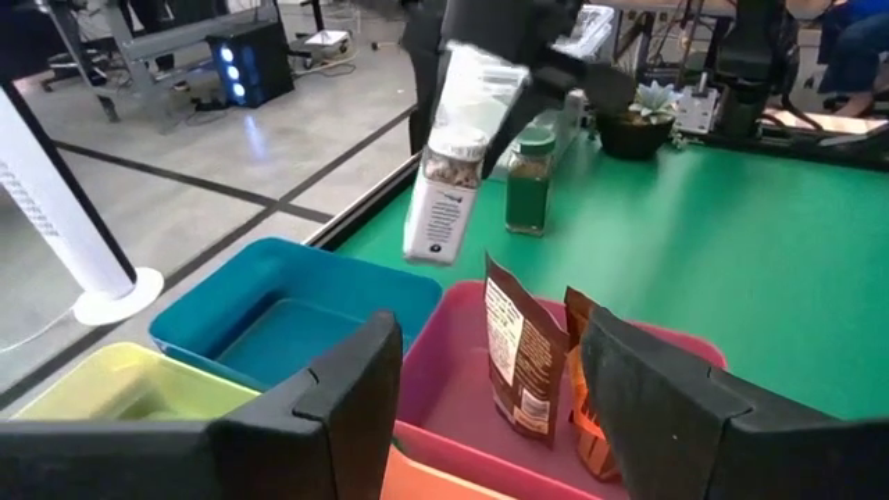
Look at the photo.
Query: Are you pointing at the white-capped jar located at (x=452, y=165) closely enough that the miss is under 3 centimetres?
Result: Yes
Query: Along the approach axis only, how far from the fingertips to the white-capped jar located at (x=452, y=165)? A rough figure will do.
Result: 22 centimetres
